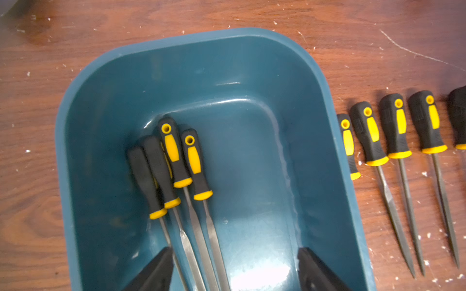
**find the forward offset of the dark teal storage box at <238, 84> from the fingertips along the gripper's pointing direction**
0.106 m

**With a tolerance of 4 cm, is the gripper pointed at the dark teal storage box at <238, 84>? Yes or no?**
No

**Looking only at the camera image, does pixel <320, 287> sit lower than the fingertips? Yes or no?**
Yes

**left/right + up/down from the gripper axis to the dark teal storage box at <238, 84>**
0.005 m to the right, 0.076 m up

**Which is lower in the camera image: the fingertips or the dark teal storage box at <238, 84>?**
The fingertips

